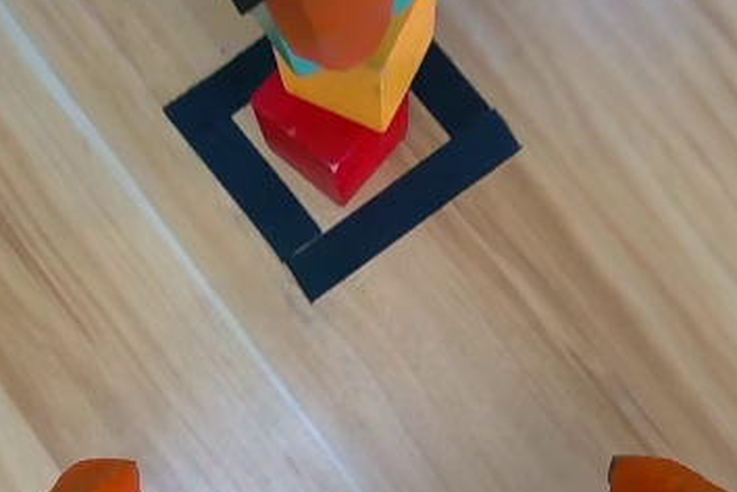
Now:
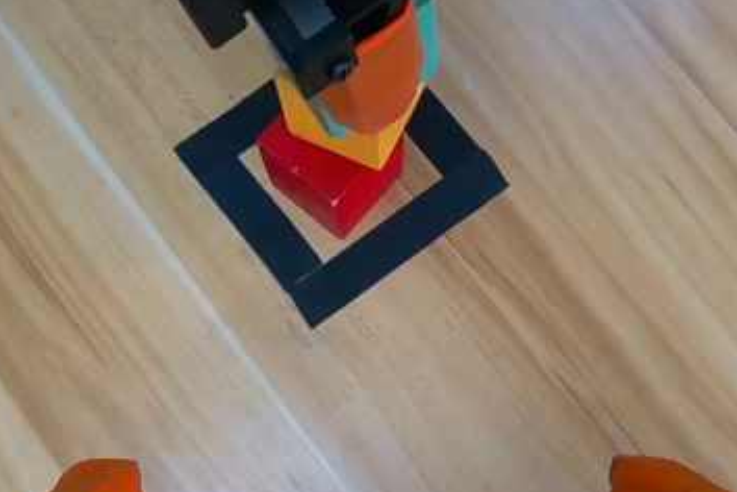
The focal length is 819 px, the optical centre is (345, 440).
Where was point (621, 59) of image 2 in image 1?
[643, 10]
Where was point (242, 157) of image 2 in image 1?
[236, 118]
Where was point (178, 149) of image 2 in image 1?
[167, 109]
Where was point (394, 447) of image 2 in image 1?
[398, 428]
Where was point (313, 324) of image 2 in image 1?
[312, 297]
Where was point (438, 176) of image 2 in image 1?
[445, 138]
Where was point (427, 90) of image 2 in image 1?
[434, 45]
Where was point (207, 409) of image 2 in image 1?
[200, 388]
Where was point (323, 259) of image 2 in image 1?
[323, 228]
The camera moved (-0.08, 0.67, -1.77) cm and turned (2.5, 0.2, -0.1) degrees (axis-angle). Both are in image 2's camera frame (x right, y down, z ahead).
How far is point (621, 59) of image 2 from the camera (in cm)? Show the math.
In image 1: (643, 10)
Lens distortion: small
Without the rotation = (643, 10) rotated by (-2.5, -0.2, 0.1) degrees = (634, 56)
Parallax in x = 634 - 621 = 13 px
Pixels from centre = 634 - 345 = 289 px
Depth = (focal length * move right - pixels from centre * move ahead) / parallax = (819 * (-0.08) - 289 * (-1.77)) / 13 = (-65.52 - (-511.53)) / 13 = 446.01 / 13 = 34.3 cm
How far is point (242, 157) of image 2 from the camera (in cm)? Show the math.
In image 1: (236, 118)
Lens distortion: small
Without the rotation = (236, 118) rotated by (-2.5, -0.2, 0.1) degrees = (235, 158)
Parallax in x = 235 - 242 = -7 px, too small to triangulate
Depth by eye ~ 35.1 cm
